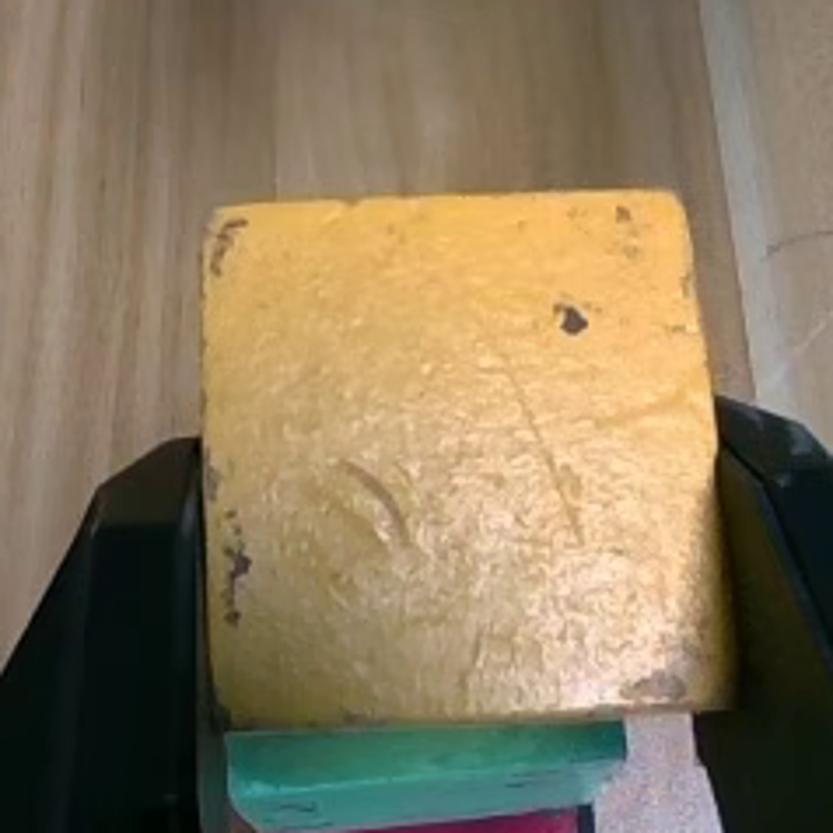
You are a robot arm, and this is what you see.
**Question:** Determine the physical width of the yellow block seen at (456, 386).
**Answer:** ~37 mm

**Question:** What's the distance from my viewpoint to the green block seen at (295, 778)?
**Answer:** ~118 mm

